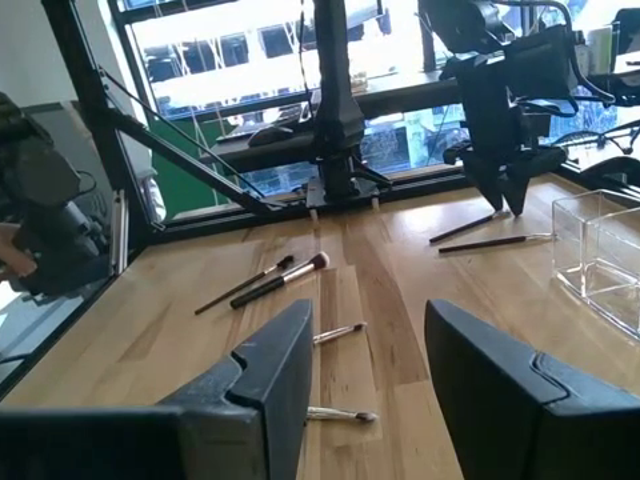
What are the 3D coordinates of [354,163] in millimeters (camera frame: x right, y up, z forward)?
(60, 132, 755)

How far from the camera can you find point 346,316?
0.44 m

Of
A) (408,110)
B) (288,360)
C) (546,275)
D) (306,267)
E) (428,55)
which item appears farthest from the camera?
(428,55)

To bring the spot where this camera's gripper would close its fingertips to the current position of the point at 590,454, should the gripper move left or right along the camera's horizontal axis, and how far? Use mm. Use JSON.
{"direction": "right", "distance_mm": 16}

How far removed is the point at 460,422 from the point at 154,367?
40.2 cm

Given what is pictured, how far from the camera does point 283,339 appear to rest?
0.08 metres

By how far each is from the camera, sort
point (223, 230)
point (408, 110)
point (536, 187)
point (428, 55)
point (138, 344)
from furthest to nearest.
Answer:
1. point (428, 55)
2. point (408, 110)
3. point (223, 230)
4. point (536, 187)
5. point (138, 344)

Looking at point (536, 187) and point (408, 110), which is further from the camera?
point (408, 110)

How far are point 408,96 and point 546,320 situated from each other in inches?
34.03

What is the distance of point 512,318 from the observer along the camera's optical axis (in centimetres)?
38.6

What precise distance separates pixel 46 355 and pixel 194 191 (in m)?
1.71

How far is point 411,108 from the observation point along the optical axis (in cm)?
112.9

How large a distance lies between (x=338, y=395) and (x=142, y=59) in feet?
11.70

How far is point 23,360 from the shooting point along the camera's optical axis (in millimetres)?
481

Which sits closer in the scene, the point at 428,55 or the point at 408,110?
the point at 408,110

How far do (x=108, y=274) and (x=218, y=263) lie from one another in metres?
0.18

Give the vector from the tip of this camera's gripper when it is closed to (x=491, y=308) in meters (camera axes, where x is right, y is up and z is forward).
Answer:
(0.147, -0.046, 0.297)

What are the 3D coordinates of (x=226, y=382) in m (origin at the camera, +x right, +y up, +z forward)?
(-0.014, -0.021, 0.066)

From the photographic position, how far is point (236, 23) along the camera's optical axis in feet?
10.64

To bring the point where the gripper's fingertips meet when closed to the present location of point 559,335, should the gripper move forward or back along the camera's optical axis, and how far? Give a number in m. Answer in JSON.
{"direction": "forward", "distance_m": 0.244}

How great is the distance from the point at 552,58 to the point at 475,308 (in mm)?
287

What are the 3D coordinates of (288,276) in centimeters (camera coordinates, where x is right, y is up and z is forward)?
(-3.8, -4.5, 54.0)

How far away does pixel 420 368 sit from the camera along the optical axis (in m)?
0.35

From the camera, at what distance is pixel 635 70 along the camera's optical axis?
6.847 feet

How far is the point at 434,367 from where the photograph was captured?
9.8cm

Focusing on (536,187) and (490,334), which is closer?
(490,334)

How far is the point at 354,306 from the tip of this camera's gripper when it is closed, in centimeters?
35.5
